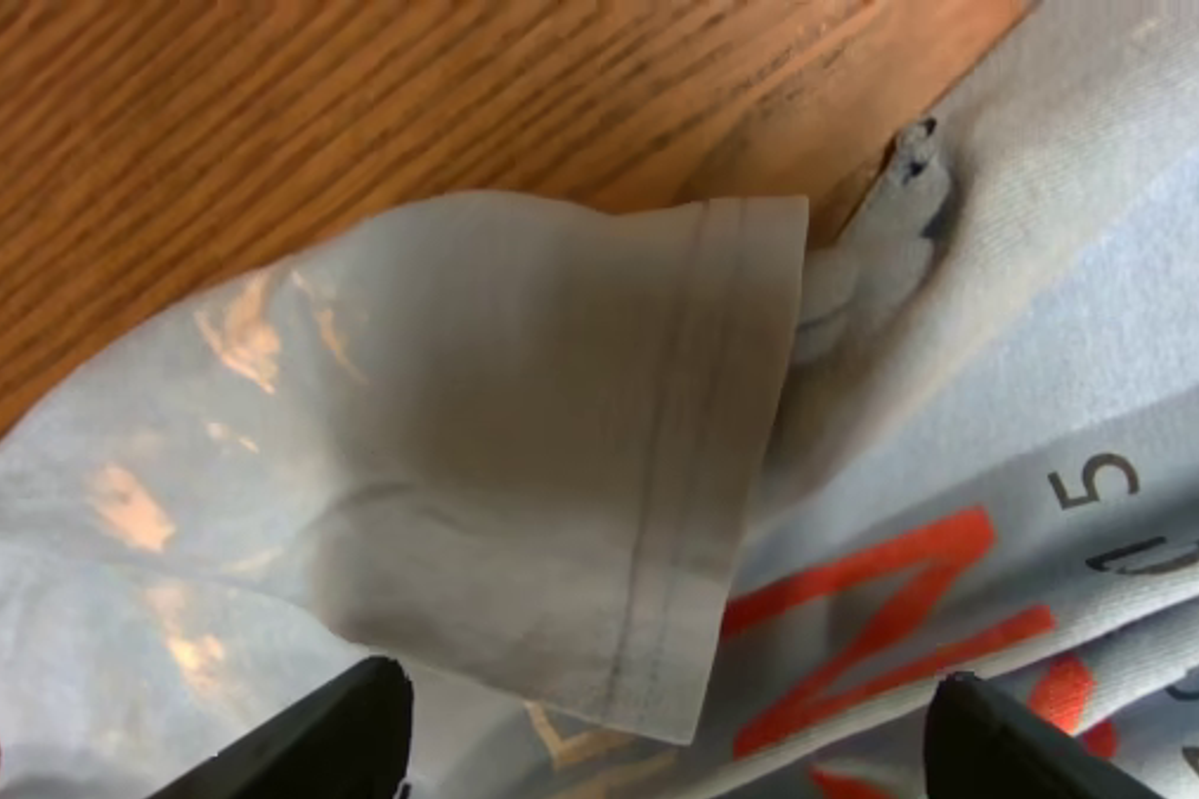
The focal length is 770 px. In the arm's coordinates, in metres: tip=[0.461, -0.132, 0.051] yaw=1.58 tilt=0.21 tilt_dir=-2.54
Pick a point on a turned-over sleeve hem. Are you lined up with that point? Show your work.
Turned-over sleeve hem: at (660, 471)
Going straight down, the gripper lands at: (697, 567)
Error right in the picture: about -0.007 m
Error up in the picture: about 0.017 m
Picture right, in the arm's axes = (cos(yaw), sin(yaw)) = (cos(1.58), sin(1.58)) = (-0.009, 1.000)
Picture up, in the arm's axes = (-sin(yaw), cos(yaw)) = (-1.000, -0.009)
Move = error right * picture right + error up * picture up = -0.007 * (-0.009, 1.000) + 0.017 * (-1.000, -0.009) = (-0.017, -0.007) m
Target = tip + move = (0.461, -0.132) + (-0.017, -0.007) = (0.444, -0.139) m
Distance to move = sqrt((-0.017)^2 + (-0.007)^2) = 0.018 m
Lined up (within 0.02 m)? 0.018 < 0.02, so yes
